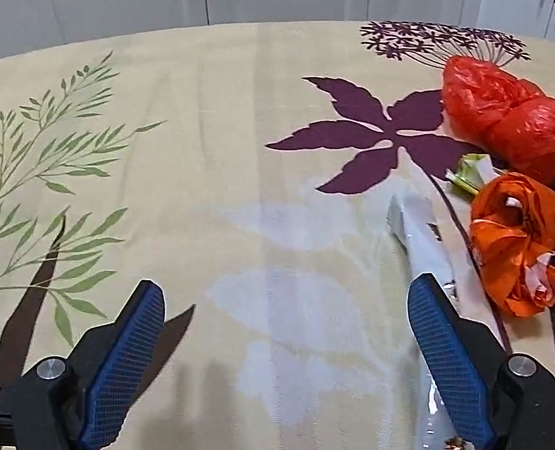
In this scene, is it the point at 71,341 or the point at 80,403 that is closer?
the point at 80,403

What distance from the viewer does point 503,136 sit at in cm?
19.2

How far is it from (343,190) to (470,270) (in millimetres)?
74

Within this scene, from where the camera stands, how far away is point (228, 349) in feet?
0.488

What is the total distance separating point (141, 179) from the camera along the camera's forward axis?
0.211m

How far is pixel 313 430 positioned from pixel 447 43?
0.329 meters

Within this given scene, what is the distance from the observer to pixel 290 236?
18.4 cm

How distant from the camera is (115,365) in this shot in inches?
3.22

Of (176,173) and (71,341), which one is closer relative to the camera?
(71,341)

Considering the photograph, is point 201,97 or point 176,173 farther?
point 201,97

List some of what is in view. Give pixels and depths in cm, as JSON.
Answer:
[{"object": "silver packet", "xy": [418, 247], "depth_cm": 15.6}]

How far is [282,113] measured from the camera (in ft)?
0.812

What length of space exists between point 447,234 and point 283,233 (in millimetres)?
78

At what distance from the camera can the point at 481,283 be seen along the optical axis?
161mm

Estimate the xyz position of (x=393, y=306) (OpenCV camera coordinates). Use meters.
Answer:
(0.047, 0.034, 0.158)

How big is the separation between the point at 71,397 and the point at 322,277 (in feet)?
0.382

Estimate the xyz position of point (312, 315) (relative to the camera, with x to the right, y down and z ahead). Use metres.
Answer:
(0.014, 0.036, 0.157)

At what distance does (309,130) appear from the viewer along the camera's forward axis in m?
0.235
